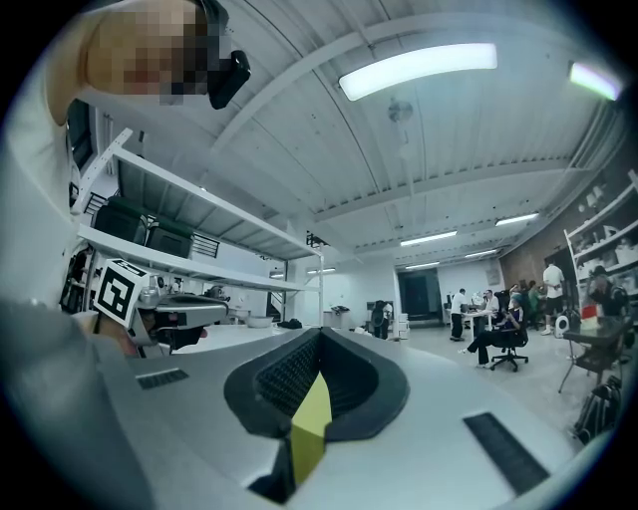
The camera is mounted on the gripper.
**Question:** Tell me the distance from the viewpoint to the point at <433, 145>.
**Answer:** ~132.1 centimeters

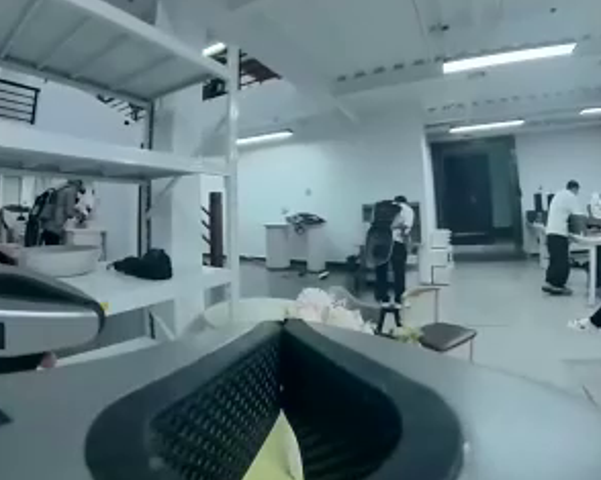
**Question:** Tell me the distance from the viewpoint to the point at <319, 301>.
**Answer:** ~51.2 centimeters

